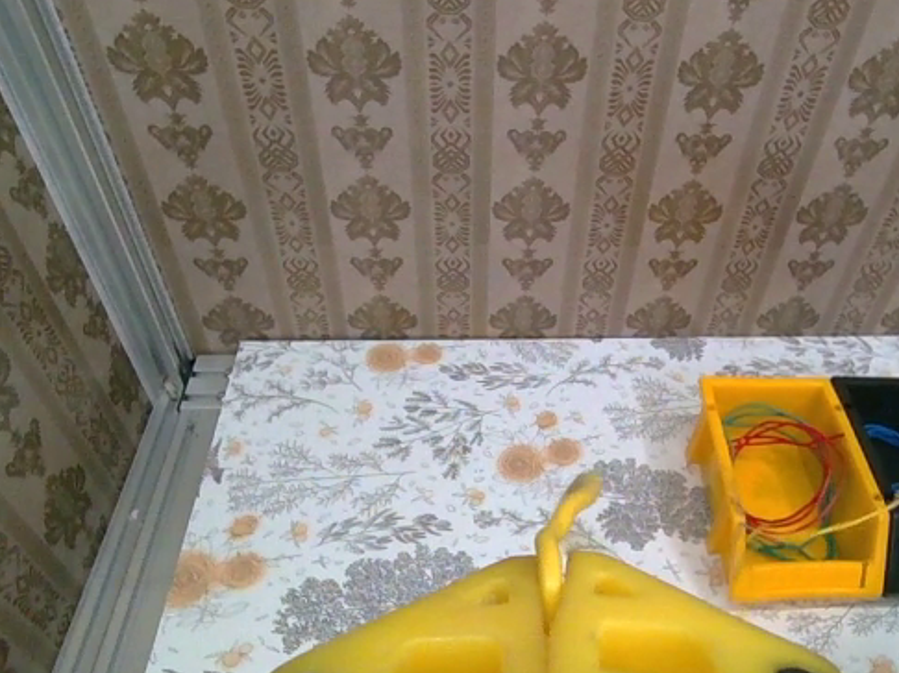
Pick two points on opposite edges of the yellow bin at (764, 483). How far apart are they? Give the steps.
Real size ≈ 18.5 cm
Edge pixels: (785, 377), (792, 599)
Apparent size = sqrt((792 - 785)^2 + (599 - 377)^2) = 222 px
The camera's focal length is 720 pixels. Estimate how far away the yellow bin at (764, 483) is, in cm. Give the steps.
Distance = focal length * real size / apparent size = 720 * 18.5 / 222 = 60.0 cm
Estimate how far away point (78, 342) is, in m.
0.587
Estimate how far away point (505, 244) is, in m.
0.672
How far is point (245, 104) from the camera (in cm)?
55.4
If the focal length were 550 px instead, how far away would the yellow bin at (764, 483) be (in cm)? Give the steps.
Distance = focal length * real size / apparent size = 550 * 18.5 / 222 = 45.8 cm
